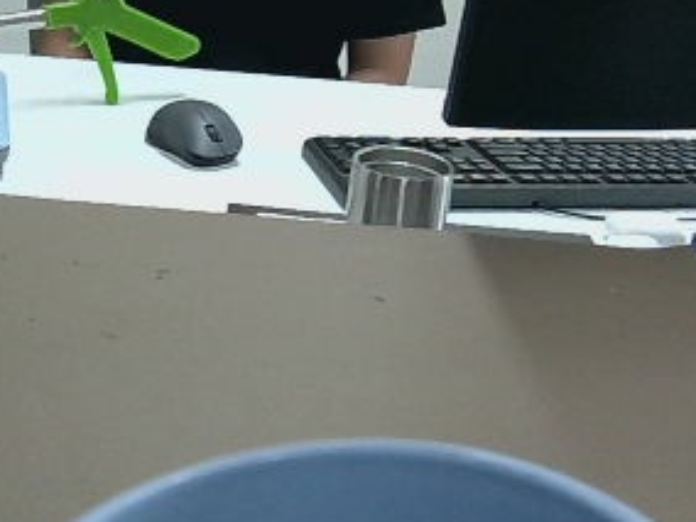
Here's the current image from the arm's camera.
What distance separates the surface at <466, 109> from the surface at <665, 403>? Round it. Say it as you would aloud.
Twenty-five centimetres.

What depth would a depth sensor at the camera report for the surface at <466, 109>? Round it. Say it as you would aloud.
Sixty-six centimetres.

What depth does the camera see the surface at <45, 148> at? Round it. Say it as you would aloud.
Ninety-six centimetres.

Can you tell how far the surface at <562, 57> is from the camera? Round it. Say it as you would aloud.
Sixty-seven centimetres.

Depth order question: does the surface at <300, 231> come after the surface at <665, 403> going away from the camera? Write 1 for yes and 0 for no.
1

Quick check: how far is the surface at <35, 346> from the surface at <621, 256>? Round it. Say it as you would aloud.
Thirty-one centimetres.

